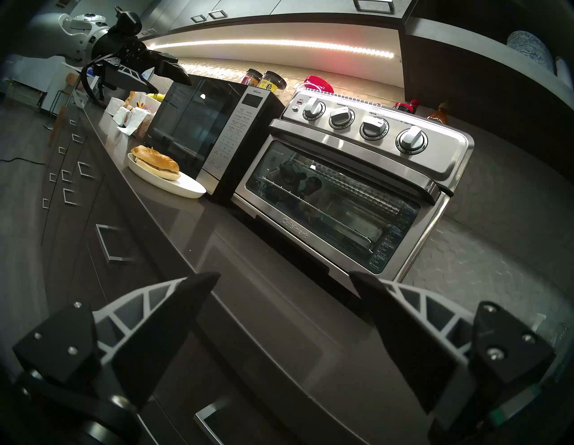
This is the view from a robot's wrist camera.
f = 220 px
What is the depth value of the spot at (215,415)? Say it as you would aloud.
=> nineteen centimetres
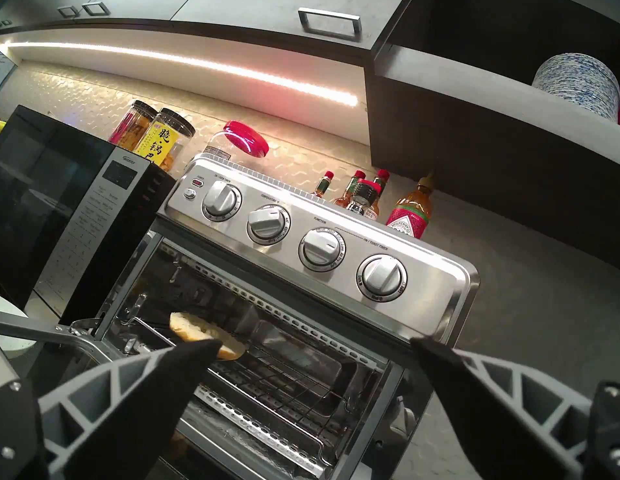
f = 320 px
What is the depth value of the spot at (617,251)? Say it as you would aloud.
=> fifty-four centimetres
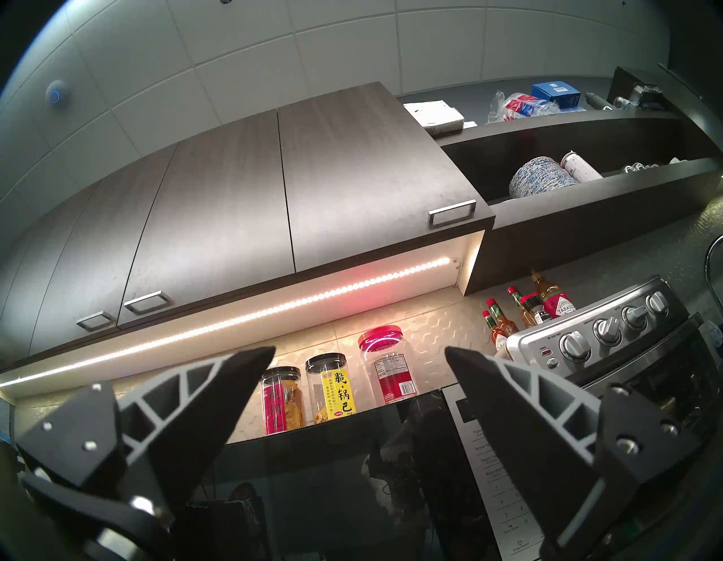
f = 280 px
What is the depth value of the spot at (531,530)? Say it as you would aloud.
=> twenty-five centimetres
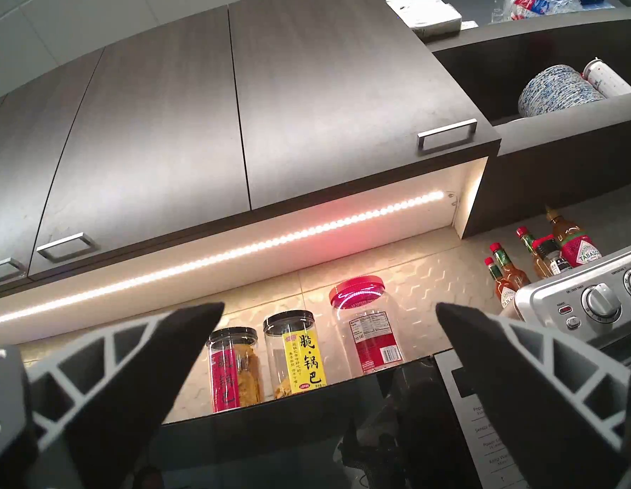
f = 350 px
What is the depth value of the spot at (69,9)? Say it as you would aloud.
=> one hundred forty centimetres
